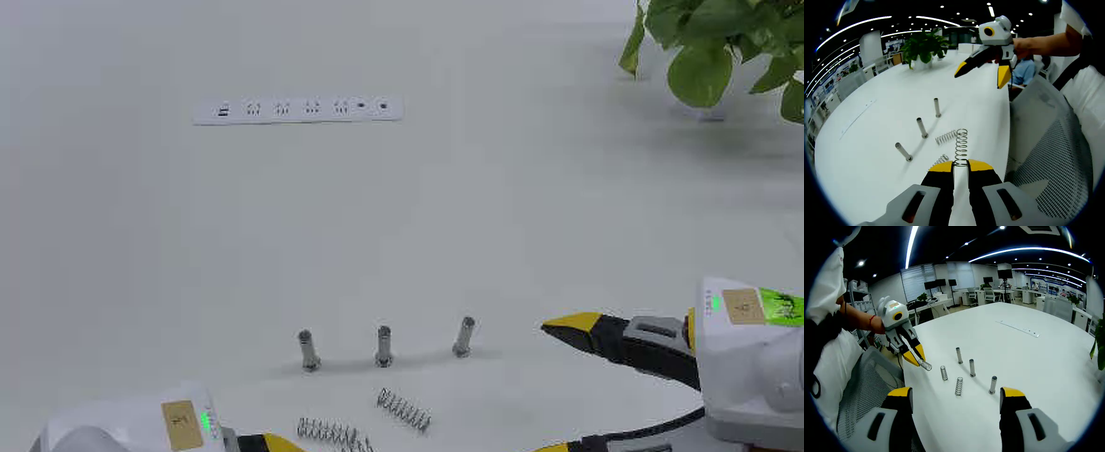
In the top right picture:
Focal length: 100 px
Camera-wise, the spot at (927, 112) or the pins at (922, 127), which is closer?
the pins at (922, 127)
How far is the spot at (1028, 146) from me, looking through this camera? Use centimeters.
20.6 centimeters
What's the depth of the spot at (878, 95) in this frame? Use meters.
0.410 meters
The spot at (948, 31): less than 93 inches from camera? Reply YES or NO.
NO
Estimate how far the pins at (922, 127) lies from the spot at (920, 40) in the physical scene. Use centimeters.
58.4 centimeters
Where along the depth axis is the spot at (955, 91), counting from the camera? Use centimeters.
39.7 centimeters
